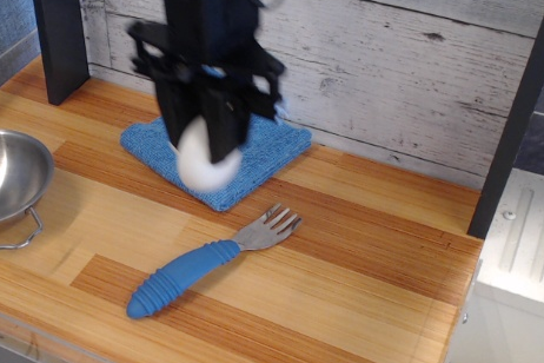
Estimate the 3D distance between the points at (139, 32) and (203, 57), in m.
0.052
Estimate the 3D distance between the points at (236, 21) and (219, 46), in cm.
1.6
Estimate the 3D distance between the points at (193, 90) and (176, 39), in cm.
3.3
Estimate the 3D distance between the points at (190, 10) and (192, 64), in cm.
2.9
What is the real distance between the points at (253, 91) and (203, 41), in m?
0.038
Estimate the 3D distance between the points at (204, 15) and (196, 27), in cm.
0.9
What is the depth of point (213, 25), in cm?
35.7
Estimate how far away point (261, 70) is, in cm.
35.6
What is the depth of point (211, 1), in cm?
34.9
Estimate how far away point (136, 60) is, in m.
0.412
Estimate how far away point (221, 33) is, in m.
0.365
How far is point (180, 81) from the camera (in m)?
0.398
